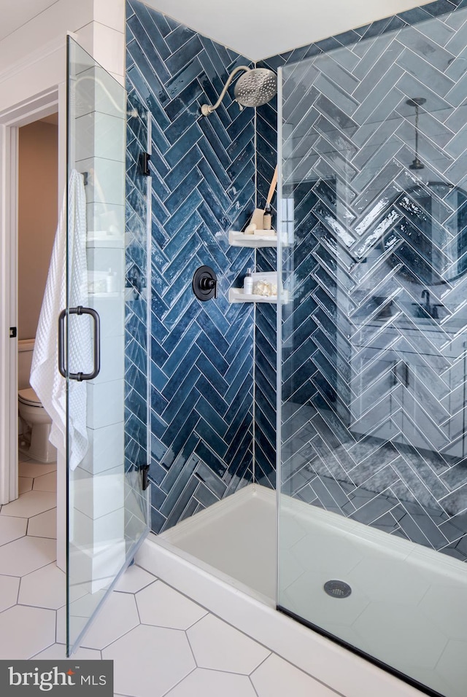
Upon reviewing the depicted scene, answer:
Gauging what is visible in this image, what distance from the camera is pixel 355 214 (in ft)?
5.80

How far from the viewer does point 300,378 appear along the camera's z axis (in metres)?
1.91

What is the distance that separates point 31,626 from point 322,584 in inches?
45.1

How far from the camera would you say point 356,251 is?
1784 mm

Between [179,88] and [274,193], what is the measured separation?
791mm

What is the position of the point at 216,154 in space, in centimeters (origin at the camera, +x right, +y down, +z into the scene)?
(-9, -107, 272)

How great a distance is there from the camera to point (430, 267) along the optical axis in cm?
164

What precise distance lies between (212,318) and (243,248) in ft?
1.65

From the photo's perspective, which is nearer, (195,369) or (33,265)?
(195,369)

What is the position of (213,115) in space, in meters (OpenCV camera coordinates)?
(-0.11, -1.26, 2.68)

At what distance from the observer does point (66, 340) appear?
1.63 m

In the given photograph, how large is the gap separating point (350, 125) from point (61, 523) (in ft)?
7.00

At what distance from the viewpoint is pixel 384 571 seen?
1789mm

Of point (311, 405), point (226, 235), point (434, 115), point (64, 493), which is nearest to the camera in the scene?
point (434, 115)

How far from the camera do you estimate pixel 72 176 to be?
1.68m

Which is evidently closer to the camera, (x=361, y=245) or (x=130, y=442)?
(x=361, y=245)

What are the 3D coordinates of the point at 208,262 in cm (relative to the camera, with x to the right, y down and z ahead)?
(-14, -47, 272)

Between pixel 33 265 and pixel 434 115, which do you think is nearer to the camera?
pixel 434 115

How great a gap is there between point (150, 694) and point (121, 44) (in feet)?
8.36

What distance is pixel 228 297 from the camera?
289 centimetres

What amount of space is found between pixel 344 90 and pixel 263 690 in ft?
6.83

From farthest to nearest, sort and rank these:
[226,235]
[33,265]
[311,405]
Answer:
[33,265] → [226,235] → [311,405]

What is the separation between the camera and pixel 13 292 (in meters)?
2.99
